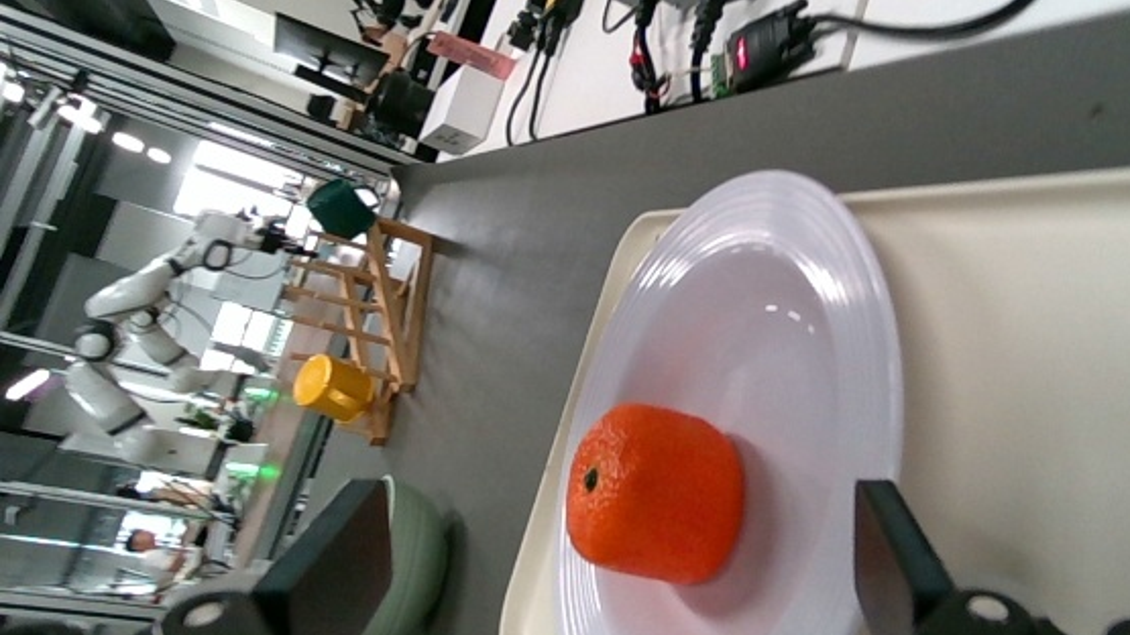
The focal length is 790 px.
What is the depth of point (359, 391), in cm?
97.5
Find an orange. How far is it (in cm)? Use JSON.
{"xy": [656, 491], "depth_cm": 28.8}
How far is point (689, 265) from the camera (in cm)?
36.1
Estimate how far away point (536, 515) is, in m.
0.466
